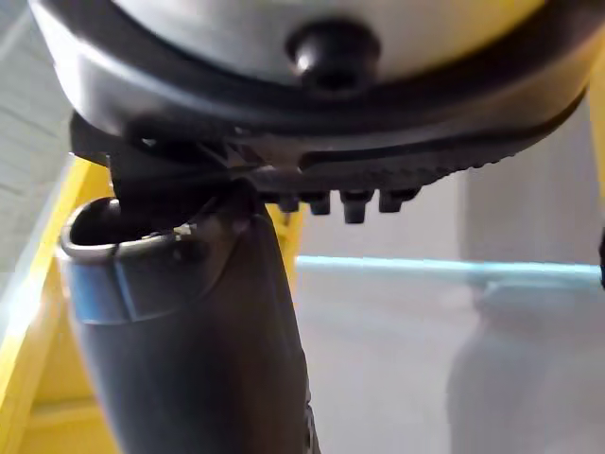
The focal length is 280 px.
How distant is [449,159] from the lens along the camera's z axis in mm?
67

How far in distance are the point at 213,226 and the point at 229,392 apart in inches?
1.54

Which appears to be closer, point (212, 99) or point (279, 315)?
point (212, 99)

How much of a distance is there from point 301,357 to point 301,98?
0.251 feet

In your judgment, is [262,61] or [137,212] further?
[137,212]

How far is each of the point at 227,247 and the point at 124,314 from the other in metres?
0.025

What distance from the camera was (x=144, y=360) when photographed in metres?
0.064

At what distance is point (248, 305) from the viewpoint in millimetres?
68

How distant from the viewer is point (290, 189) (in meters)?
0.078

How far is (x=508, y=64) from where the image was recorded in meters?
0.047

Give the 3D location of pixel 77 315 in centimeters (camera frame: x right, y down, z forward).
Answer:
(-5.1, 1.8, 6.4)

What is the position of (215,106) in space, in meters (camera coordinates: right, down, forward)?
(-0.016, -0.022, 0.050)

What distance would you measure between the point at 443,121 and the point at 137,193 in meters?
0.067

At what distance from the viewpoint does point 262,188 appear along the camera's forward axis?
0.079 metres

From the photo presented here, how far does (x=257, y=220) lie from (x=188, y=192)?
0.017m

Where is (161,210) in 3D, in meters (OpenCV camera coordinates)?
(-0.035, -0.005, 0.069)

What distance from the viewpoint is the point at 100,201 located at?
0.071 m

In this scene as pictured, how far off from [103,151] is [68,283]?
3.0 cm

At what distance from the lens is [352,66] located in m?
0.047

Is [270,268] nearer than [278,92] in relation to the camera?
No

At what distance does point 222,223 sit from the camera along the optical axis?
0.064 metres
